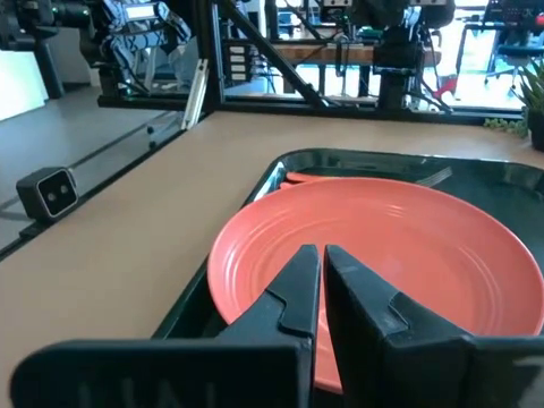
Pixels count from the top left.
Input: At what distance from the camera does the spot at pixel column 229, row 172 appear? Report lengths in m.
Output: About 0.516 m.
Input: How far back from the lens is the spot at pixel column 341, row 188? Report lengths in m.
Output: About 0.385 m.
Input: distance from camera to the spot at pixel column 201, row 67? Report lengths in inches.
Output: The spot at pixel column 201, row 67 sits about 27.9 in away.
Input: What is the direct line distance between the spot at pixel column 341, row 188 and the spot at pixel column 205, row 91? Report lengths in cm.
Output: Around 47.3 cm.
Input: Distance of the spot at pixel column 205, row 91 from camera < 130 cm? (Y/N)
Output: Y
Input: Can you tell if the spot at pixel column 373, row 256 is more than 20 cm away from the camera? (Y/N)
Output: Y
